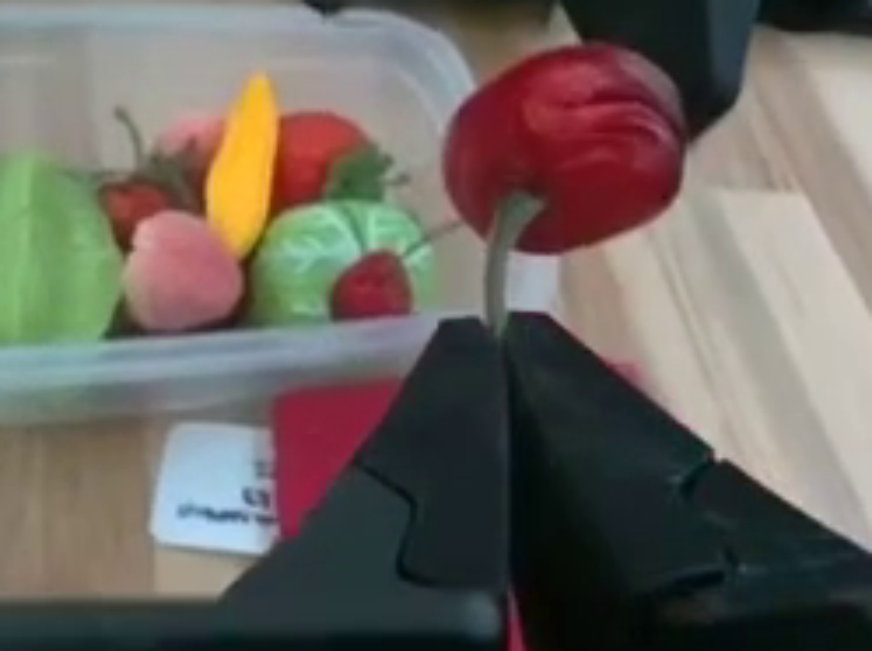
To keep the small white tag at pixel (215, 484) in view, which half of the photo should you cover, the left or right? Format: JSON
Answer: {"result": "right"}
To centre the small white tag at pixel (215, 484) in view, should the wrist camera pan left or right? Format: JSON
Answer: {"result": "left"}
